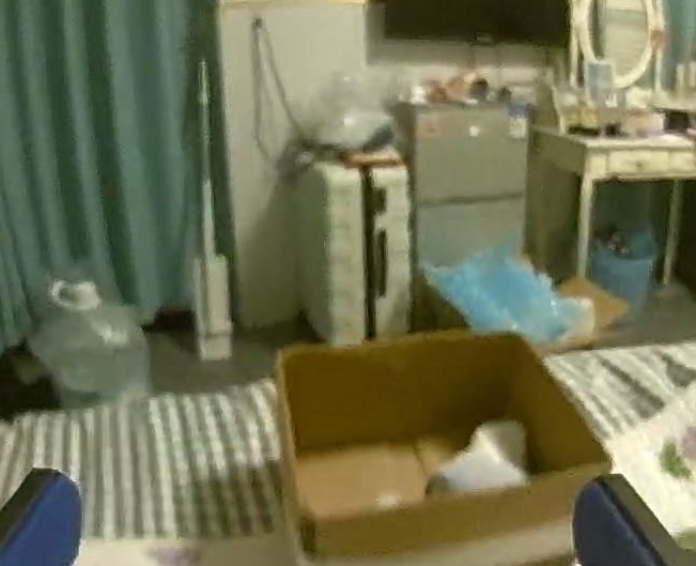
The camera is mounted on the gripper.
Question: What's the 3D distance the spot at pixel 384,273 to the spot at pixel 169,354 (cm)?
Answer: Approximately 80.3 cm.

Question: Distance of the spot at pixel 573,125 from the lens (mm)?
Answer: Approximately 2208 mm.

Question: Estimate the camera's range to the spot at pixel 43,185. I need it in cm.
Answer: Approximately 209.3 cm.

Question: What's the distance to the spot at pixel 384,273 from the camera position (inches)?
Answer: Approximately 80.4 in.

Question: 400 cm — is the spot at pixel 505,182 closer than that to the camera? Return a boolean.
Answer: True

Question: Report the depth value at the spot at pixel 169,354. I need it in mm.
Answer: Approximately 2227 mm.

